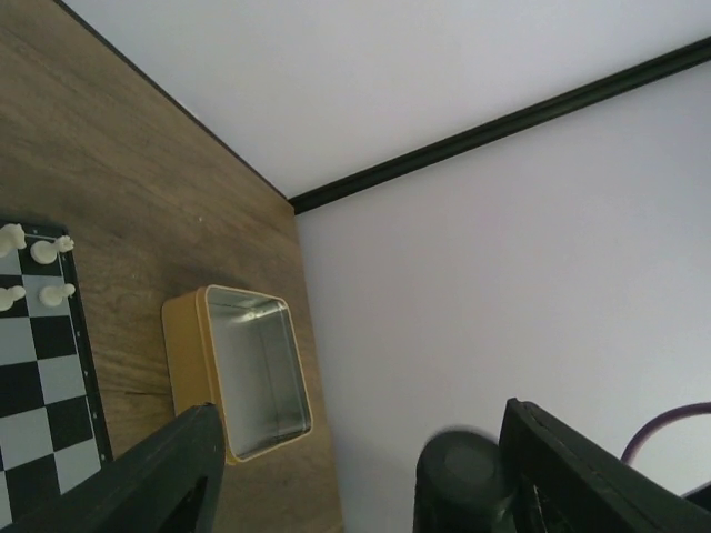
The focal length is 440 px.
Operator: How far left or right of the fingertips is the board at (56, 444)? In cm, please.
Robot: Left: 21.1 cm.
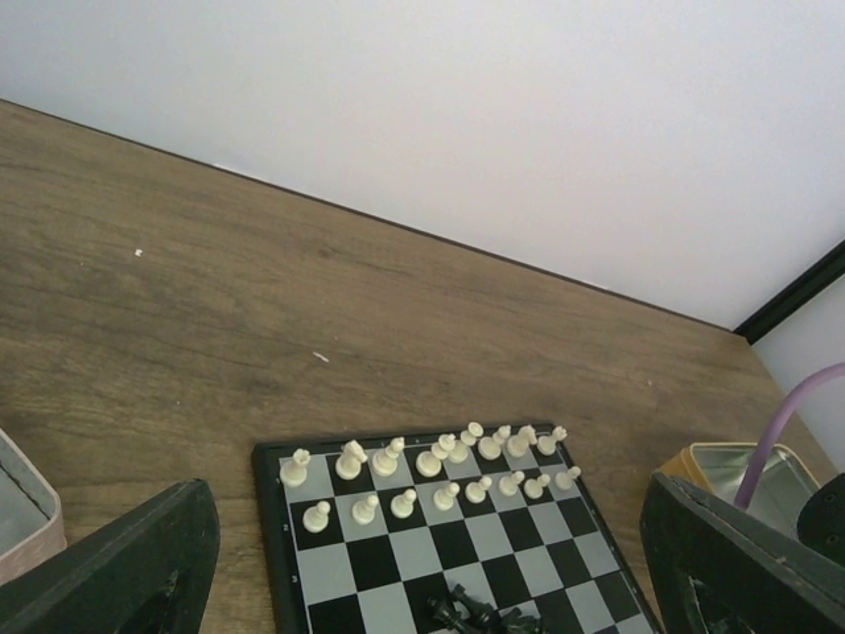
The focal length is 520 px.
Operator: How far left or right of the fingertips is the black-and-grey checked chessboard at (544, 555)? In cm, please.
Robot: Right: 8.8 cm.
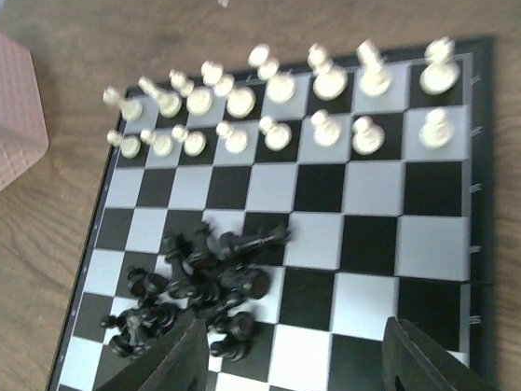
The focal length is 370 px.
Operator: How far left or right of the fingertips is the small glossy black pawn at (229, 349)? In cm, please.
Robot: Left: 3.6 cm.
